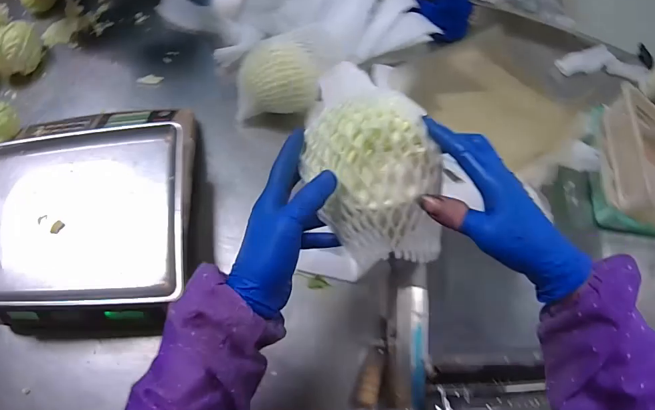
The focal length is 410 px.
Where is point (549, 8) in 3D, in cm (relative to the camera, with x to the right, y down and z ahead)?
(77.3, -69.6, 117.9)

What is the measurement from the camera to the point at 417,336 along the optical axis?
0.413 meters

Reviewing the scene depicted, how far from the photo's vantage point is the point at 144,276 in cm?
45.6

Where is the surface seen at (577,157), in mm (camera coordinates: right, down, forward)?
(436, -86, 622)

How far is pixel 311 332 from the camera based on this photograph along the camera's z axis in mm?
556

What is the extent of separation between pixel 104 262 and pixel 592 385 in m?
0.530

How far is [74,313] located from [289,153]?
360mm

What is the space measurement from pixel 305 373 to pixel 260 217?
30.3 cm

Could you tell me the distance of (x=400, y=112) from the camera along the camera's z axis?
1.075 ft

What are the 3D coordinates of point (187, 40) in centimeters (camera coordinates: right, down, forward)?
(-27.1, -31.7, 71.9)

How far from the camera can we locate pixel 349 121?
0.328m

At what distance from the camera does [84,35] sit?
70.5 centimetres

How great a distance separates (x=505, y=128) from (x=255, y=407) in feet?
1.958

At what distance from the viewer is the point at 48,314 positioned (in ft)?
1.451

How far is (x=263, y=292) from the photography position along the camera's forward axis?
0.982 ft

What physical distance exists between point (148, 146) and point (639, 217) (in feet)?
2.619

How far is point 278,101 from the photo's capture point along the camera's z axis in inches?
23.86

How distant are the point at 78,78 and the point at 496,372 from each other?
83.3 cm
